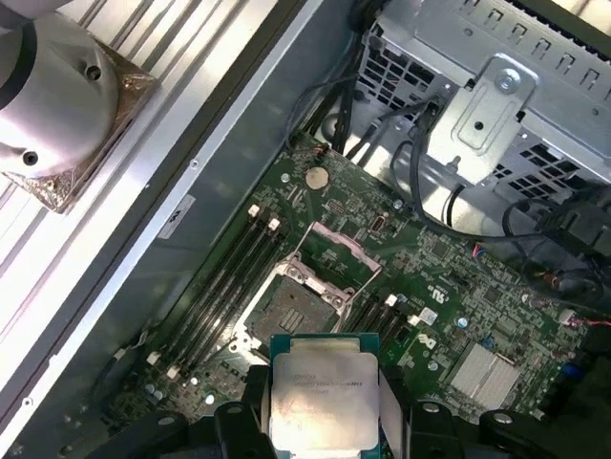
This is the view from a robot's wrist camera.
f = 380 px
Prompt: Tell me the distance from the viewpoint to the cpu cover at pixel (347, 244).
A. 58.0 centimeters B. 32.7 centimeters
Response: B

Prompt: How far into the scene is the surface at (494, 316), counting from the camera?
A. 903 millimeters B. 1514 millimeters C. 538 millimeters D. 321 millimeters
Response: D

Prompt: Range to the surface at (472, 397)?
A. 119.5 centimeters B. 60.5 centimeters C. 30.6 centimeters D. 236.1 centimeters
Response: C

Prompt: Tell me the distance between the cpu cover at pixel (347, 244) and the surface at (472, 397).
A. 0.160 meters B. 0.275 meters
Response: A

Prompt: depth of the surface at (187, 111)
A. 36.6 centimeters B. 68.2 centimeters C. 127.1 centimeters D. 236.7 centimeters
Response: A

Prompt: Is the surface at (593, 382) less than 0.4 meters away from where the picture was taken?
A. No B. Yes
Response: B

